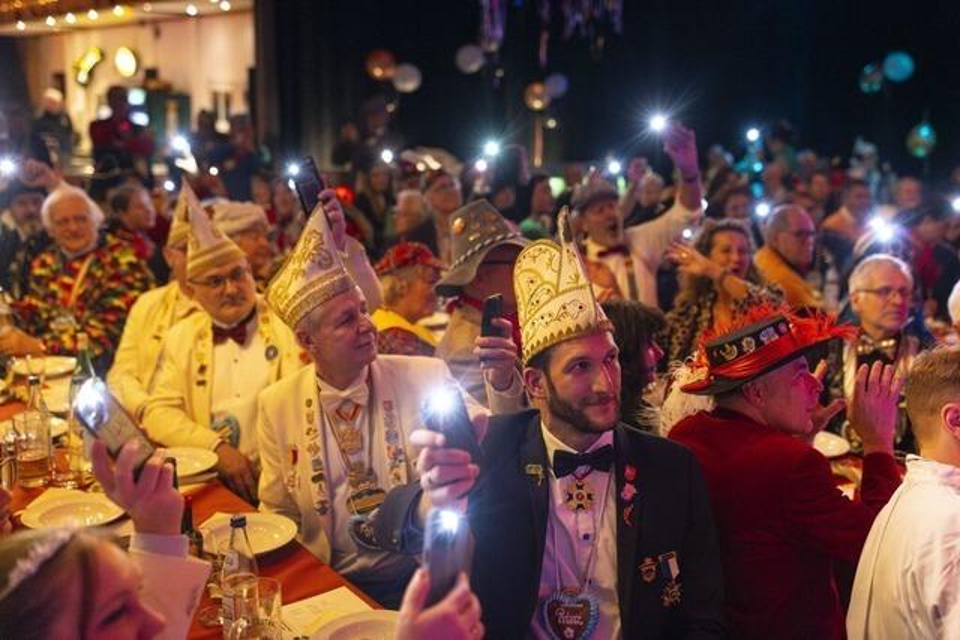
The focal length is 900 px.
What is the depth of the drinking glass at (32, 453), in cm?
343.2
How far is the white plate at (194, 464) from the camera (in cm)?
355.3
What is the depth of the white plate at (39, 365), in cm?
485.4
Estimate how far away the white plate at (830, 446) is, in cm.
388.3
